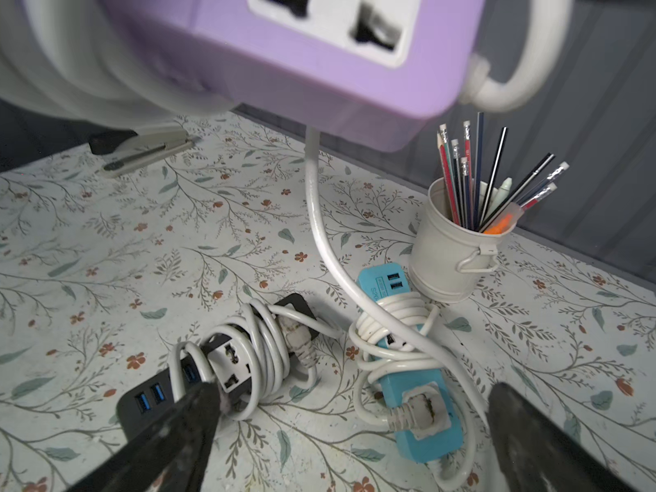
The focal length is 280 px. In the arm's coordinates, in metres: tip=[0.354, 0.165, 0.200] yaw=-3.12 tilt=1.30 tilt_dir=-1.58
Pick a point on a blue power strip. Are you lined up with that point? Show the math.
Blue power strip: pixel (418, 439)
Where the gripper would land if lowered vertically: below the picture
Offset right in the picture ≈ 0.062 m
Offset up in the picture ≈ 0.028 m
Picture right, in the arm's axes = (cos(yaw), sin(yaw)) = (cos(-3.12), sin(-3.12)) = (-1.000, -0.022)
Picture up, in the arm's axes = (-sin(yaw), cos(yaw)) = (0.022, -1.000)
Move = offset right × picture right + offset up × picture up = 0.062 × (-1.000, -0.022) + 0.028 × (0.022, -1.000) = (-0.061, -0.029) m
Target = tip + move = (0.354, 0.165) + (-0.061, -0.029) = (0.293, 0.136) m
Distance to move = √((-0.061)² + (-0.029)²) = 0.068 m
Lined up (within 0.02 m)? 0.068 ≥ 0.02, so no
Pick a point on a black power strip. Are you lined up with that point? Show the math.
Black power strip: pixel (146, 404)
Where the gripper would land if lowered vertically: below the picture
Offset right in the picture ≈ -0.142 m
Offset up in the picture ≈ 0.036 m
Picture right, in the arm's axes = (cos(yaw), sin(yaw)) = (cos(-3.12), sin(-3.12)) = (-1.000, -0.022)
Picture up, in the arm's axes = (-sin(yaw), cos(yaw)) = (0.022, -1.000)
Move = offset right × picture right + offset up × picture up = -0.142 × (-1.000, -0.022) + 0.036 × (0.022, -1.000) = (0.143, -0.033) m
Target = tip + move = (0.354, 0.165) + (0.143, -0.033) = (0.497, 0.132) m
Distance to move = √(0.143² + (-0.033)²) = 0.147 m
Lined up (within 0.02 m)? 0.147 ≥ 0.02, so no
